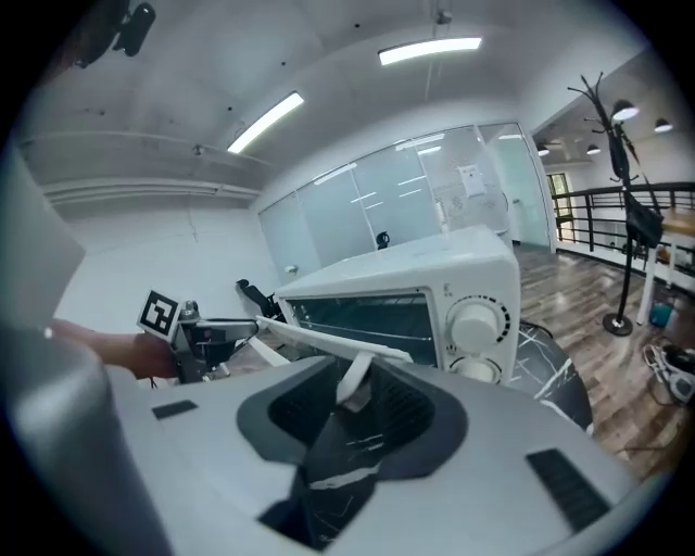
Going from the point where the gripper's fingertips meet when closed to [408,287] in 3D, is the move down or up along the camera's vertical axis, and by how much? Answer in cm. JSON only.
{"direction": "up", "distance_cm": 4.3}

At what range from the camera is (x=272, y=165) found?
109.65 inches

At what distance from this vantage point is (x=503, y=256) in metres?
0.093

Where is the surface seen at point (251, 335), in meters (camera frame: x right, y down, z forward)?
(-0.169, 0.098, 0.236)

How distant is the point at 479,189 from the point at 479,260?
115.54 inches

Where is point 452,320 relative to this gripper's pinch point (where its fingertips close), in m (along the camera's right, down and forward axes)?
(0.093, -0.014, 0.020)

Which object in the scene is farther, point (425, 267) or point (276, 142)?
point (276, 142)

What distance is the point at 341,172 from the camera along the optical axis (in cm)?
249.9

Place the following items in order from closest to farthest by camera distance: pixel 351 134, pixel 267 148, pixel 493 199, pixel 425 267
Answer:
pixel 425 267 < pixel 493 199 < pixel 351 134 < pixel 267 148

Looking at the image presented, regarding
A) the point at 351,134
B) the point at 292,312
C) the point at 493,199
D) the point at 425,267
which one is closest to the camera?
the point at 425,267

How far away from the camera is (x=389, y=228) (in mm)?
2542

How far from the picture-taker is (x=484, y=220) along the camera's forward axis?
6.796ft

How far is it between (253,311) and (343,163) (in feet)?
10.500

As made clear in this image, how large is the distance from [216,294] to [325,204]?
8.016 feet

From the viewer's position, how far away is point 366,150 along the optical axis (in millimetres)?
2292

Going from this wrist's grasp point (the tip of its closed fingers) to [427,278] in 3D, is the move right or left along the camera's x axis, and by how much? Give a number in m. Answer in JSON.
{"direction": "right", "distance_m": 0.070}

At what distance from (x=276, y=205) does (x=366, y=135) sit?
2152mm

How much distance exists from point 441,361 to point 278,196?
11.929 ft

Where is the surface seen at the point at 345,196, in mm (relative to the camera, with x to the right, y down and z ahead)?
(-128, -1352, 2590)

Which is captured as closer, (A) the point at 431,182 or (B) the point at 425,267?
(B) the point at 425,267

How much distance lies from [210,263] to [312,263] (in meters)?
1.847

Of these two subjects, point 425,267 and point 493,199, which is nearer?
point 425,267

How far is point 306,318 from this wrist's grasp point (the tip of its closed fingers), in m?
0.310

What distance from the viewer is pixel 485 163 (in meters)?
1.813

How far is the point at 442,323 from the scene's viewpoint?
13.5 centimetres

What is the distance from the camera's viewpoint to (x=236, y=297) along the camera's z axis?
2.619 m

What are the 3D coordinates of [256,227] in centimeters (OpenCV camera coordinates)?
(-216.9, -109.1, 327.7)
